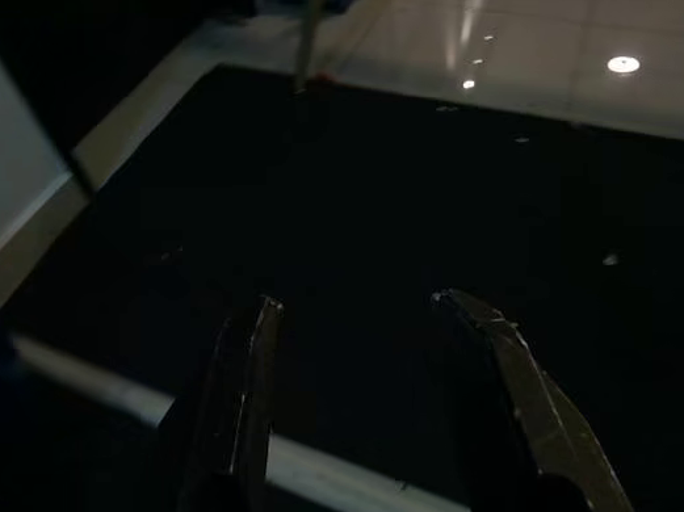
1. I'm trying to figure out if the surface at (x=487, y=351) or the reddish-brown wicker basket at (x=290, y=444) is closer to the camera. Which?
no reddish-brown wicker basket in this image
2. Quick one: depth of the white strip at (x=330, y=482) in mm?
~828 millimetres
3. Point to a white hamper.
not in frame
4. Can you estimate how far the surface at (x=25, y=343) is from the surface at (x=154, y=403) in mm?
~298 millimetres
